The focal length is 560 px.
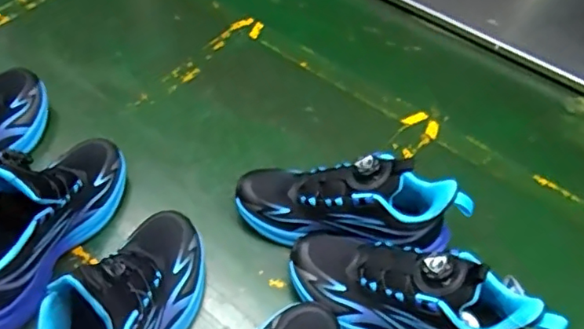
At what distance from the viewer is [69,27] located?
840mm

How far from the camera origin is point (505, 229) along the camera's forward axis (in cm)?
69.5

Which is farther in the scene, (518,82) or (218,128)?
(518,82)

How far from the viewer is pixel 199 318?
56.4 cm

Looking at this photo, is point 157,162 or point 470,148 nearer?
point 157,162

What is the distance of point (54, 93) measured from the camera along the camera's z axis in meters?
0.747

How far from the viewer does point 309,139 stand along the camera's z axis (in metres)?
0.728

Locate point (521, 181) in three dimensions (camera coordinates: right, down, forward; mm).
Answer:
(283, 22, 732)

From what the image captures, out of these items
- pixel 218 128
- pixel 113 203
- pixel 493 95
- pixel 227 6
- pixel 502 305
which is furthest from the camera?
pixel 227 6

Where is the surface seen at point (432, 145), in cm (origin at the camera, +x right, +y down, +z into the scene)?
(18.2, -2.4, 75.6)

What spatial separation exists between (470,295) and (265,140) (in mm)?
332

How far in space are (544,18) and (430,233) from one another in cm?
56.3

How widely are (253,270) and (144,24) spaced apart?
1.552ft

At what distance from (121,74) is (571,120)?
0.623 m

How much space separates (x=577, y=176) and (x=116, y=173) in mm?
568

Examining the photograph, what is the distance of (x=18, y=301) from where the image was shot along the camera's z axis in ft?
1.703

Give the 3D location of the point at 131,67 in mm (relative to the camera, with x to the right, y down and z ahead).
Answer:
(-236, -143, 807)

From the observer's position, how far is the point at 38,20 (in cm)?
85.0

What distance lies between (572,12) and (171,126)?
67.3 centimetres

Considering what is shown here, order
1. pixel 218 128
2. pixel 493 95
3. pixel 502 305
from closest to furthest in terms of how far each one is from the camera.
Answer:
1. pixel 502 305
2. pixel 218 128
3. pixel 493 95

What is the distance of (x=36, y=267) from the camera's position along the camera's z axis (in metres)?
0.529

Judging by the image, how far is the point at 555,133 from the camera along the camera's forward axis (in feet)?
2.562
